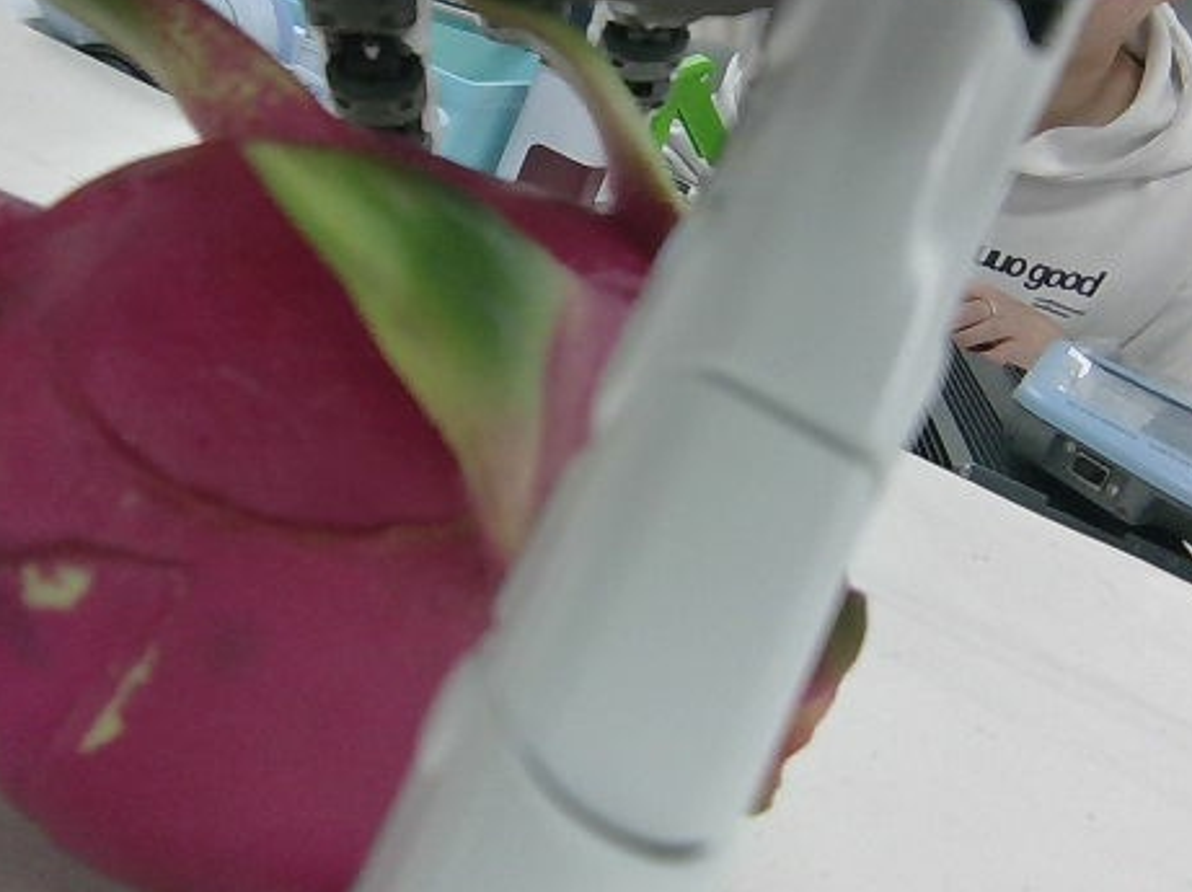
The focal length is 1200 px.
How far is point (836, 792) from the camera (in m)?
0.228
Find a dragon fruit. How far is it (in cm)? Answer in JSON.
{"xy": [234, 412], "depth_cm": 11.3}
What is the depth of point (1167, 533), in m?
0.496
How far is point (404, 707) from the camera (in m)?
0.111
